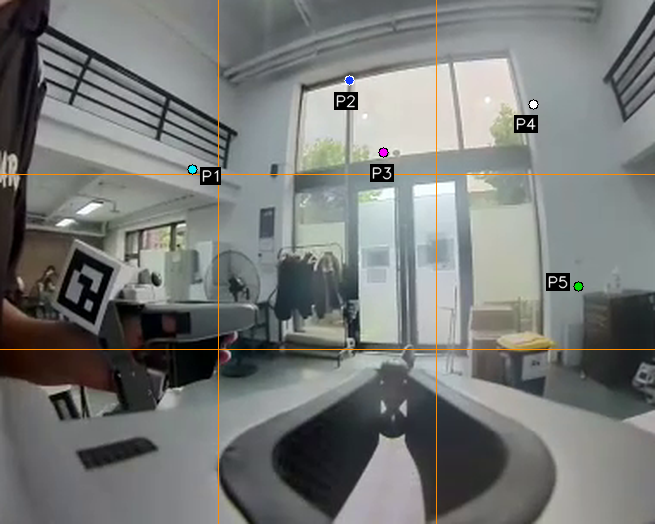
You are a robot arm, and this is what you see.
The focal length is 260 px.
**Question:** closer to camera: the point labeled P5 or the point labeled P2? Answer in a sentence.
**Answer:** Looking at the point labeled P5 and the point labeled P2, the camera sits closer to the point labeled P5.

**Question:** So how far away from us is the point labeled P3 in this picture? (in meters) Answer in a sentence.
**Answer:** The distance from the camera to the point labeled P3 is 3.43m.

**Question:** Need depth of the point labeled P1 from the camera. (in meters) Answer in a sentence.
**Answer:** The point labeled P1 appears at a camera distance of 3.53m.

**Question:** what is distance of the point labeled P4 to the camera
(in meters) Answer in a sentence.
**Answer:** The point labeled P4 appears at a camera distance of 2.21m.

